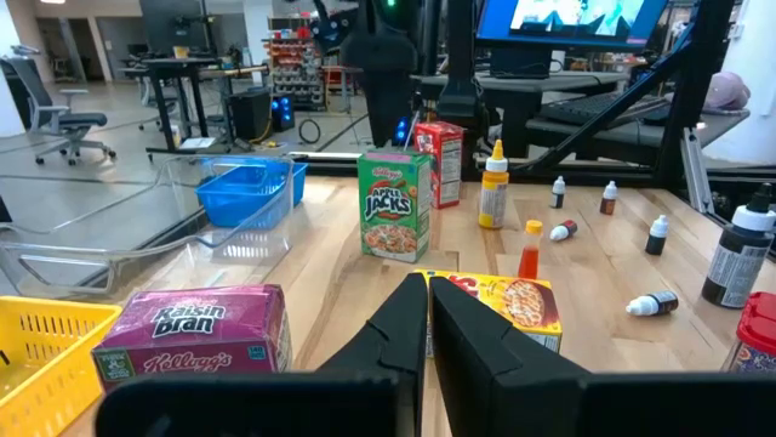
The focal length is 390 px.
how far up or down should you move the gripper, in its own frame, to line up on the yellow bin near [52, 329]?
down by 142 mm

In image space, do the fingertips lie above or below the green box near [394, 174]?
below

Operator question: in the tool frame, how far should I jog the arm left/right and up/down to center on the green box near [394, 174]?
left by 8 mm and down by 47 mm

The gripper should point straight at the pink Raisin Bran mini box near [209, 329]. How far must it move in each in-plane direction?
left by 93 mm and down by 51 mm

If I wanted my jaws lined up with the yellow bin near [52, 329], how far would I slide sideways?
left by 298 mm

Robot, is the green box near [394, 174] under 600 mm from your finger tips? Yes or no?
yes

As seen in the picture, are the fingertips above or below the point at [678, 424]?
above

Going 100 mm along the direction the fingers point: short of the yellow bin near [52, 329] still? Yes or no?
yes

